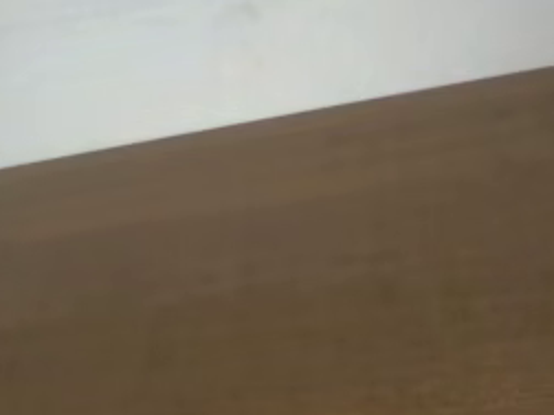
**Give me the range from the camera to point (34, 282). Answer in metres. Just the number.**
0.475

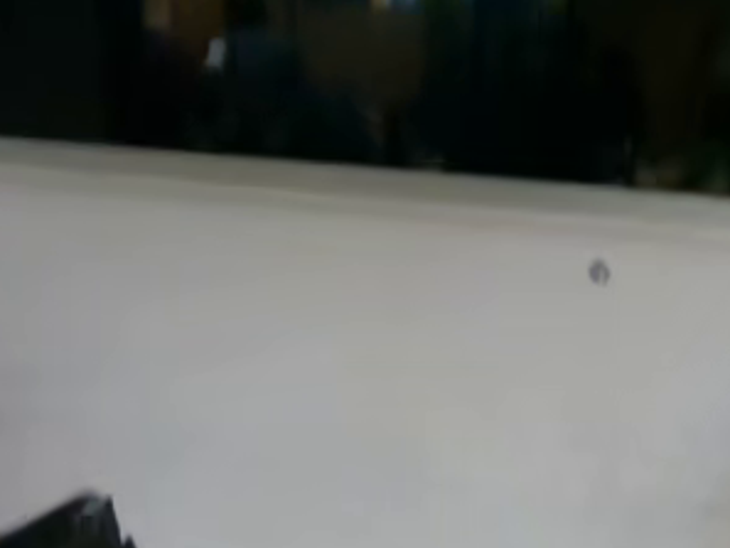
**Give me the range from the camera to point (409, 170). Answer in metres. Just the number.**
0.647

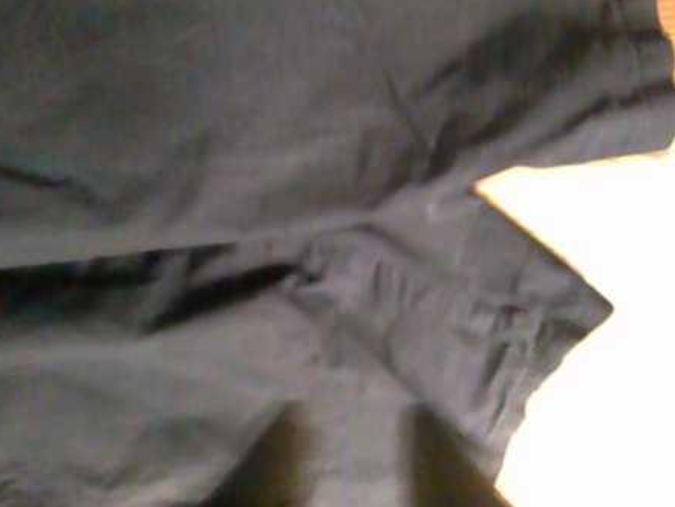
**Give me the range from the camera to point (326, 458). Answer in metres. Just the number.**
0.243

